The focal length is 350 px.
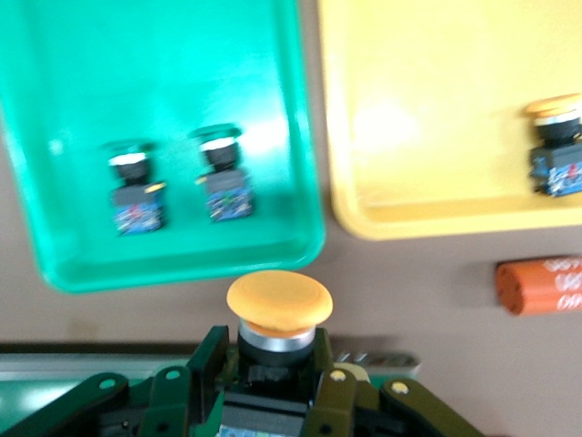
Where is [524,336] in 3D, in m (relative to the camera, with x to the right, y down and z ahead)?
(0.223, 0.112, 0.336)

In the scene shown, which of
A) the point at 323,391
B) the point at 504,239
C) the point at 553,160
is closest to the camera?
the point at 323,391

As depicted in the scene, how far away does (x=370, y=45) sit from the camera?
295mm

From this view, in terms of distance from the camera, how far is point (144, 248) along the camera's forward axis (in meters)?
0.327

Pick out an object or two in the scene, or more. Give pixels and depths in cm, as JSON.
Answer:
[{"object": "yellow-capped button", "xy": [279, 301], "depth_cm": 13.6}, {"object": "orange cylinder", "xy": [541, 287], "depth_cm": 29.1}]

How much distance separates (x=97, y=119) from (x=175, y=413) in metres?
0.296

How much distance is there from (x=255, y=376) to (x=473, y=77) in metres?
0.297

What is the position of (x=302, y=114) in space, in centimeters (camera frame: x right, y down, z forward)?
(0.7, -8.6, 28.7)

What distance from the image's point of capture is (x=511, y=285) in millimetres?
306

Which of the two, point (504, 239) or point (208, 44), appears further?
point (504, 239)

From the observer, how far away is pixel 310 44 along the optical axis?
29.4cm

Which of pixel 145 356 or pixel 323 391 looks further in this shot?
pixel 145 356

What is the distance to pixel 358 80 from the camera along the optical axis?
0.300 m

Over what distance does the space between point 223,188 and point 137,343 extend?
0.599ft

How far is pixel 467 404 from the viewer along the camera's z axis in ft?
1.141

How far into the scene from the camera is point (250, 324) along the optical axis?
13.5 centimetres

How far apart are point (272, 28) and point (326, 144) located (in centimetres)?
10.6

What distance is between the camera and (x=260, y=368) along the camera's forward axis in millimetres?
130
